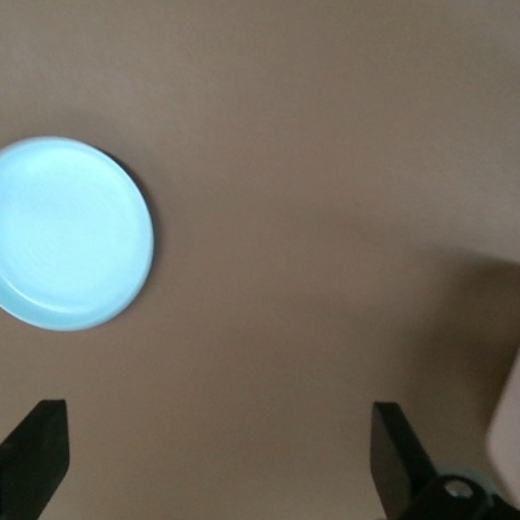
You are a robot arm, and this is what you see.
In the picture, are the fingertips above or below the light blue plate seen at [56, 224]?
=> The fingertips appear below the light blue plate seen at [56, 224] in the picture.
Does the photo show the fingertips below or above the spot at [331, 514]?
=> In the photo, the fingertips are above the spot at [331, 514].
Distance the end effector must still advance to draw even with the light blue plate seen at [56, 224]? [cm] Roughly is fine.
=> The light blue plate seen at [56, 224]: 34 cm.
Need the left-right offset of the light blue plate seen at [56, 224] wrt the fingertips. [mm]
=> Probably 181 mm left.
